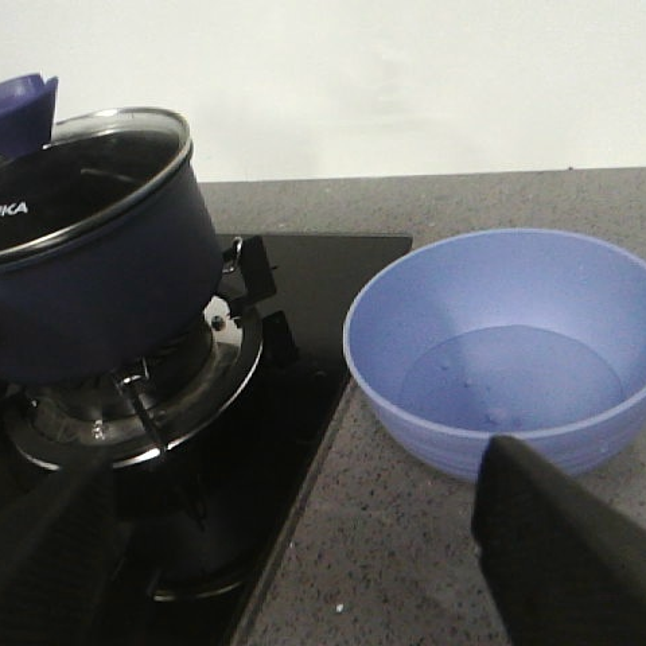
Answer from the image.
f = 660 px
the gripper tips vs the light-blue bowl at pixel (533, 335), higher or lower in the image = Lower
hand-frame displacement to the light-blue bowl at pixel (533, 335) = 12.3 centimeters to the right / 6.2 centimeters down / 21.6 centimeters forward
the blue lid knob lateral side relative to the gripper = Left
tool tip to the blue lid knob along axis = 25.2 centimeters
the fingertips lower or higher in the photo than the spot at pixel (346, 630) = Higher
